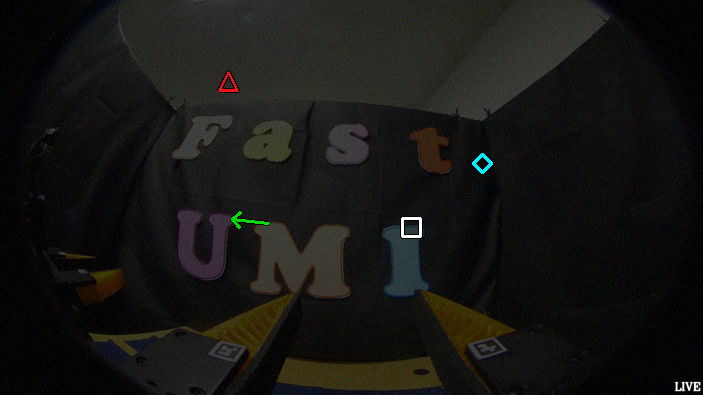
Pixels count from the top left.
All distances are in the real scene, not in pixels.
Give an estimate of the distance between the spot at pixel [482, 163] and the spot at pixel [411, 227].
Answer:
613 mm.
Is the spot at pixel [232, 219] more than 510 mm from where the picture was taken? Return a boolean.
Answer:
True
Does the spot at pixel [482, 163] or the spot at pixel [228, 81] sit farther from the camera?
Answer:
The spot at pixel [228, 81].
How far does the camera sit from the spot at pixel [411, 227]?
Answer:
880 mm.
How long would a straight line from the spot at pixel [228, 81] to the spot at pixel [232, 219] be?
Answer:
2853 mm.
